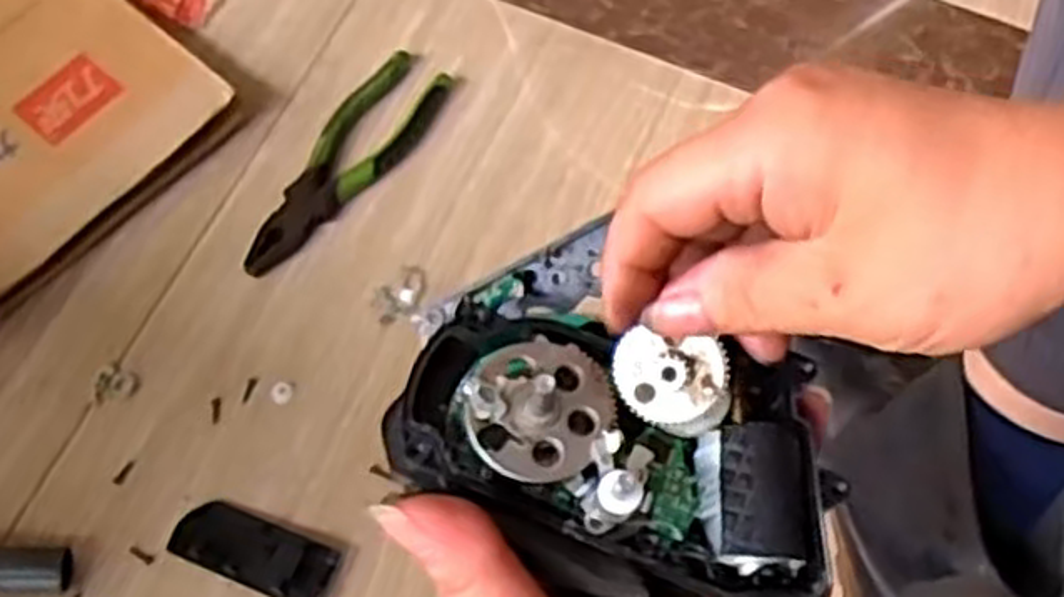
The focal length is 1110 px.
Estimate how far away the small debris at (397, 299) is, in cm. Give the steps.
Edges: (409, 265), (409, 319)
Actual span across the view ≈ 3.6 cm
Span in the image = 319 - 265 = 54 px
Distance from the camera = focal length · actual span / span in the image = 1110 · 3.6 / 54 = 74.0 cm
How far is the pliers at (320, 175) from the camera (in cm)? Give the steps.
Edges: (245, 273), (446, 73)
Actual span across the view ≈ 19.6 cm
Span in the image = √((446 - 245)² + (273 - 73)²) = 284 px
Distance from the camera = focal length · actual span / span in the image = 1110 · 19.6 / 284 = 76.6 cm
